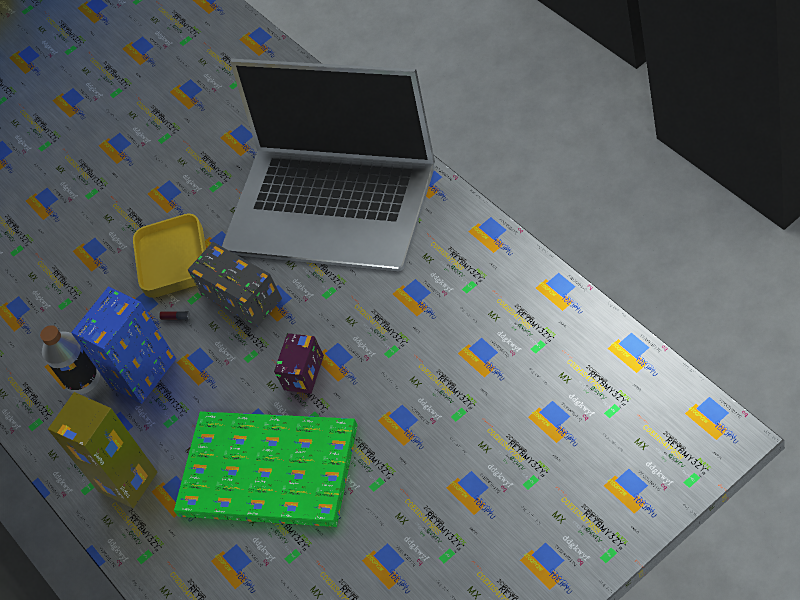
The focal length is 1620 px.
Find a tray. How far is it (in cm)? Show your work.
Position in the image: (167, 254)
Edge pixels: (136, 265), (205, 245)
Apparent span = √((205 - 136)² + (265 - 245)²) = 72 px
Physical span ≈ 12.6 cm
Distance from the camera = focal length · physical span / apparent span = 1620 · 12.6 / 72 = 283.5 cm
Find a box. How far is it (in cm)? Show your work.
Position in the image: (267, 468)
Edge pixels: (186, 462), (347, 472)
Apparent span = √((347 - 186)² + (472 - 462)²) = 161 px
Physical span ≈ 26.4 cm
Distance from the camera = focal length · physical span / apparent span = 1620 · 26.4 / 161 = 265.6 cm
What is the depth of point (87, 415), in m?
2.410
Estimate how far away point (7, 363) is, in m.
2.763
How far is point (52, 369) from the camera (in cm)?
264.3
